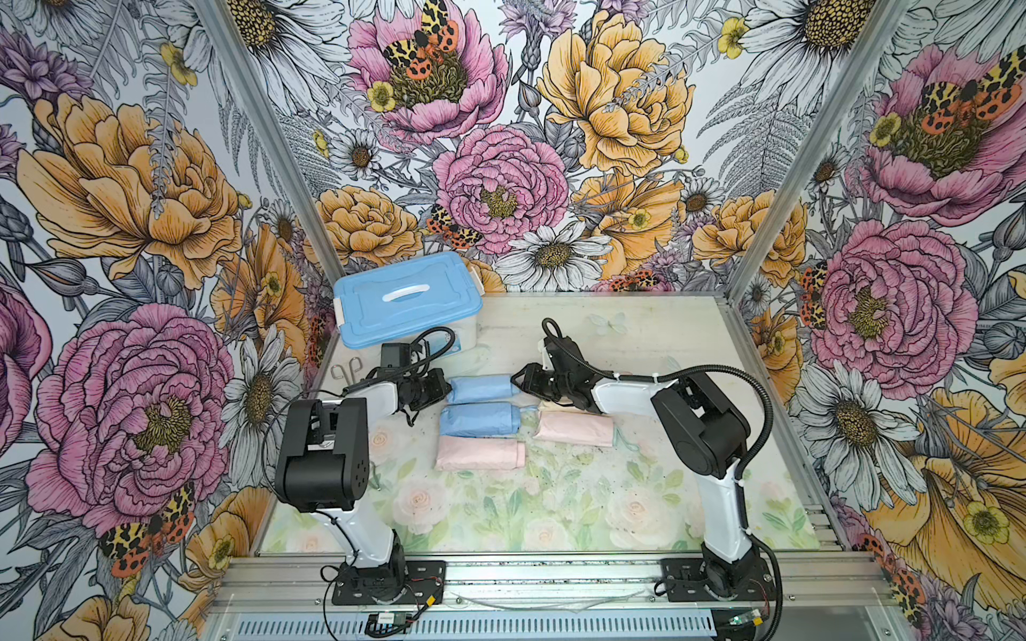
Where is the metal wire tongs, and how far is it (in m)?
(354, 357), 1.079 m
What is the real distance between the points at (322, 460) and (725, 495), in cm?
54.9
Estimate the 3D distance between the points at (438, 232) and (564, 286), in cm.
41.3
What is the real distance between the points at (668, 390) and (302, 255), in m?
0.95
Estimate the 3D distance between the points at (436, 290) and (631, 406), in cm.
56.3
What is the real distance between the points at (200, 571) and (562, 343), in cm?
76.4
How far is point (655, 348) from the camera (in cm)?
111.7
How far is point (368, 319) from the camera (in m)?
0.94
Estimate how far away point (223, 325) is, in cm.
76.7
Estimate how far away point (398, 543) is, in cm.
69.8
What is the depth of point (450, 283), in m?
1.02
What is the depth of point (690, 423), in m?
0.55
